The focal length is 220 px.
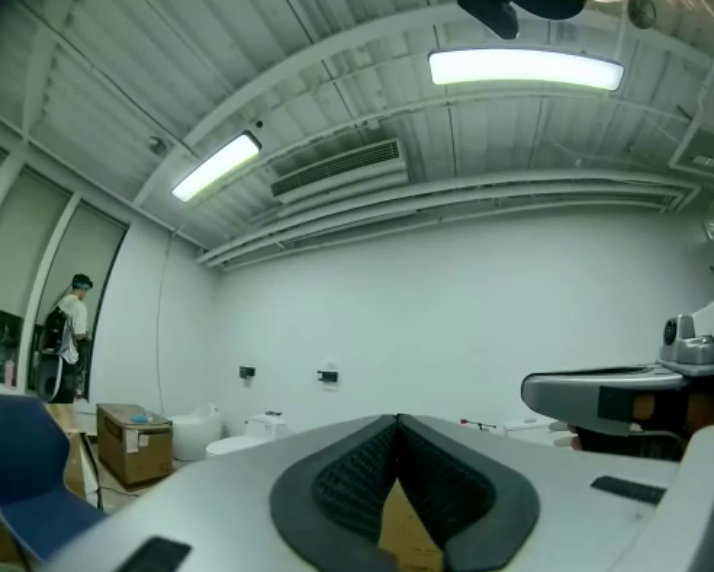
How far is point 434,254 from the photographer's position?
2.06 meters

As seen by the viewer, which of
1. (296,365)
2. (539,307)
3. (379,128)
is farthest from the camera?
(296,365)

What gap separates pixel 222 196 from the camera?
2507 mm

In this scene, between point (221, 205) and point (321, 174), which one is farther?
point (221, 205)

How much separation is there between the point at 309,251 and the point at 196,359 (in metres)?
2.31

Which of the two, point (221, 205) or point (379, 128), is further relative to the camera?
point (221, 205)

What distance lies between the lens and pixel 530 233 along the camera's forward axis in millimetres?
1713

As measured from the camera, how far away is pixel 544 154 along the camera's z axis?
1560mm

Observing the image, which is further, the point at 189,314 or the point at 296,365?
the point at 189,314

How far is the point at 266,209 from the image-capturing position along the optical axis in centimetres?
274.8

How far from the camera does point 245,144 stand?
1543 mm

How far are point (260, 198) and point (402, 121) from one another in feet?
5.94

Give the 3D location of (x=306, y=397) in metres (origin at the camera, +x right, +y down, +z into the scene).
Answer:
(-0.539, 1.118, 2.086)

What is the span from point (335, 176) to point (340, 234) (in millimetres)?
779

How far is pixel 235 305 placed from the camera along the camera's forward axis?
10.077 ft

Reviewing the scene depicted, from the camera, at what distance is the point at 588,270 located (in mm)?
1347

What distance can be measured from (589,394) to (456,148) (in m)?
2.33

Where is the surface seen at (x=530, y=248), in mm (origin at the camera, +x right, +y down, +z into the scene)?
(1593, -388, 1666)

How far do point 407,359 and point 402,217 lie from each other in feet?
4.95

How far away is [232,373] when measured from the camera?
2659 mm

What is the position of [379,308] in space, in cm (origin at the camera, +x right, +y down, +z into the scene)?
(21.4, 21.6, 210.1)

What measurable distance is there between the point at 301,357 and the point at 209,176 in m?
1.99

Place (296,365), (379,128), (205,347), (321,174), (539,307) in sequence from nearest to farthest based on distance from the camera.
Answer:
(539,307) < (379,128) < (321,174) < (296,365) < (205,347)
